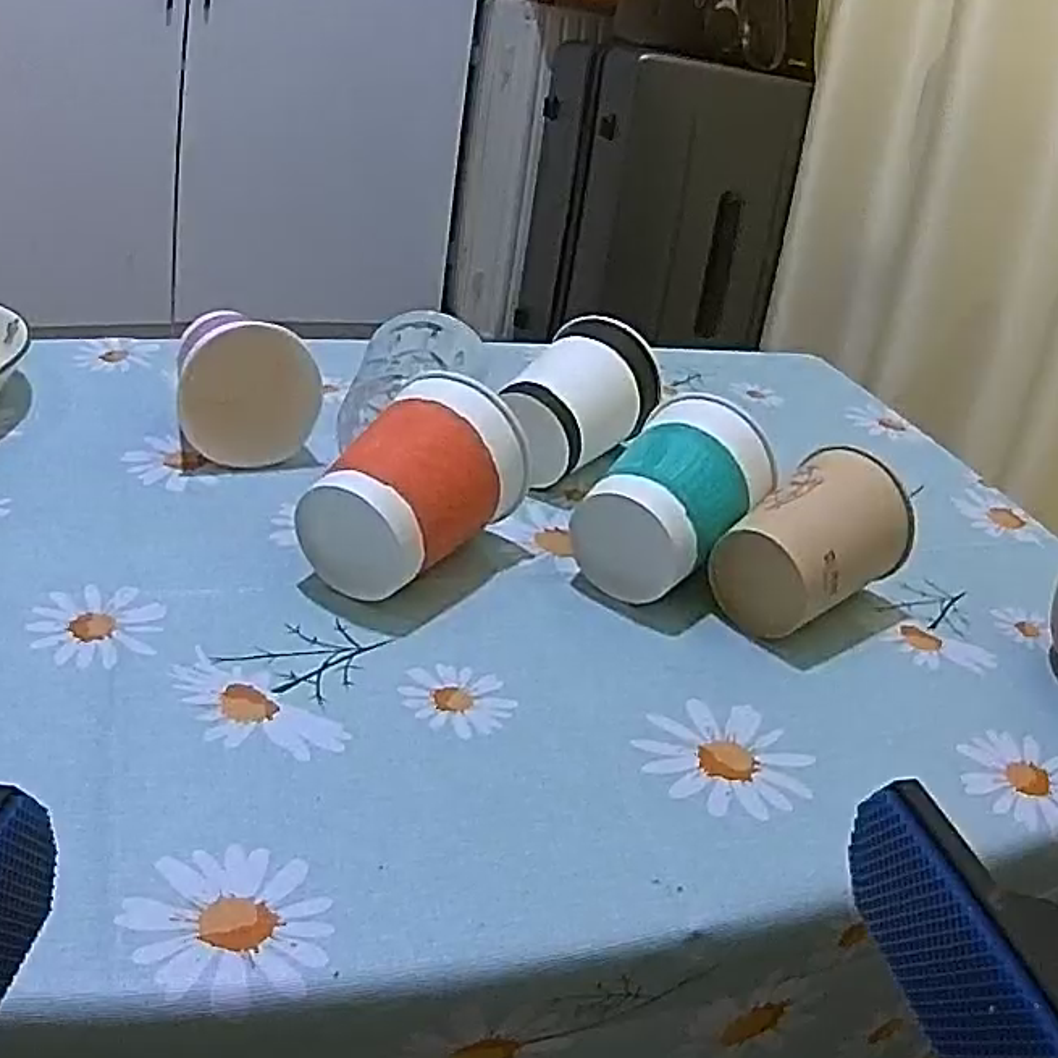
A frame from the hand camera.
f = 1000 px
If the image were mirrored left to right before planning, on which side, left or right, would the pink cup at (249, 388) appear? Right.
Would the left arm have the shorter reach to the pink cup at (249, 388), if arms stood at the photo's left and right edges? Yes.
